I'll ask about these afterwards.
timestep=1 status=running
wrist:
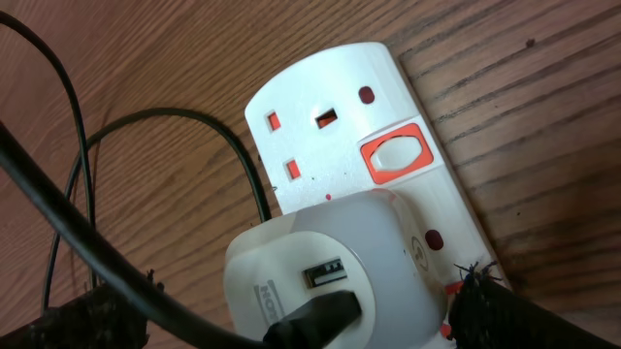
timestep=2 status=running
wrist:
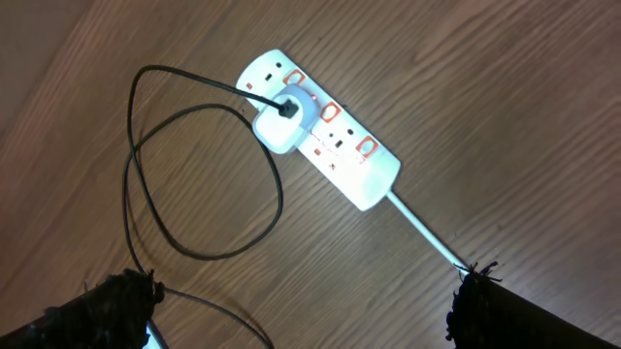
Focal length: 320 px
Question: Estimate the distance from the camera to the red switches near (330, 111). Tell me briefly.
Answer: Somewhere near 33.6 cm.

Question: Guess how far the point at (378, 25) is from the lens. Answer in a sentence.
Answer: I'd say 34.1 cm.

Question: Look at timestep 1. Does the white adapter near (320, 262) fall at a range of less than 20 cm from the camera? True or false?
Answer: True.

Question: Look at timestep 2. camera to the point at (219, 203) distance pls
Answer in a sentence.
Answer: That's 40.1 cm.

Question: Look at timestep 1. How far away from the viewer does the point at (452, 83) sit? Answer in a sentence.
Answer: The point at (452, 83) sits about 12.1 cm away.

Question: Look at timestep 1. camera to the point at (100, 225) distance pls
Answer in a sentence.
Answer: I'd say 25.2 cm.

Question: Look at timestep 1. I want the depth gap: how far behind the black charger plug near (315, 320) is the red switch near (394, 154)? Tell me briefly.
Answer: 4.1 cm.

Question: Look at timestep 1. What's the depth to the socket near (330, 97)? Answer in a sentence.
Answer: I'd estimate 11.9 cm.

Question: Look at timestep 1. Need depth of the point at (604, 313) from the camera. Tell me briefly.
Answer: Depth: 10.2 cm.

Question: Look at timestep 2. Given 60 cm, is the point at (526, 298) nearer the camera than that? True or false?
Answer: True.

